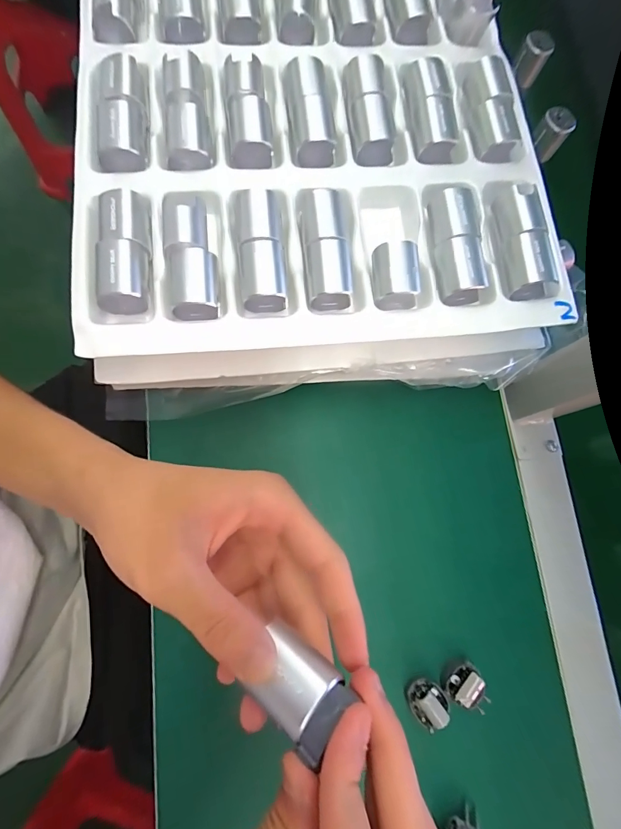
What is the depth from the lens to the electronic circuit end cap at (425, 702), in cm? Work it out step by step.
Edge pixels: (415, 678), (441, 730)
Actual size parallel to the image plane ≈ 4.0 cm
Size in pixels = √((441 - 415)² + (730 - 678)²) = 58 px
Focal length ≈ 400 px
Distance = focal length · actual size / size in pixels = 400 · 4.0 / 58 = 27.6 cm
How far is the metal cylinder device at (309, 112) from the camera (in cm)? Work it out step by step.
Edge pixels: (303, 56), (315, 168)
Actual size parallel to the image plane ≈ 8.0 cm
Size in pixels = √((315 - 303)² + (168 - 56)²) = 113 px
Distance = focal length · actual size / size in pixels = 400 · 8.0 / 113 = 28.3 cm
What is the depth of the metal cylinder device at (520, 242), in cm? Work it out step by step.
Edge pixels: (509, 185), (534, 300)
Actual size parallel to the image plane ≈ 7.9 cm
Size in pixels = √((534 - 509)² + (300 - 185)²) = 118 px
Distance = focal length · actual size / size in pixels = 400 · 7.9 / 118 = 26.8 cm
